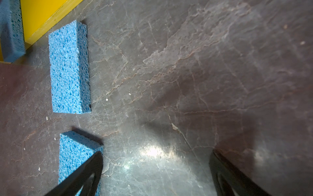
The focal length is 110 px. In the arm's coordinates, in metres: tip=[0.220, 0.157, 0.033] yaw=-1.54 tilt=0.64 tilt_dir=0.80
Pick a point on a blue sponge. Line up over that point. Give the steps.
Blue sponge: at (69, 68)
Going straight down, the gripper lands at: (163, 146)
Gap right in the picture ≈ -0.135 m
Gap up in the picture ≈ 0.086 m
Picture right, in the arm's axes = (cos(yaw), sin(yaw)) = (cos(-1.54), sin(-1.54)) = (0.031, -1.000)
Picture up, in the arm's axes = (-sin(yaw), cos(yaw)) = (1.000, 0.031)
Move = gap right · picture right + gap up · picture up = -0.135 · (0.031, -1.000) + 0.086 · (1.000, 0.031) = (0.082, 0.138) m
New position = tip + move = (0.220, 0.157) + (0.082, 0.138) = (0.302, 0.295) m
Length of the move = √(0.082² + 0.138²) = 0.161 m
Lined up before the move (within 0.02 m)? 0.161 ≥ 0.02, so no
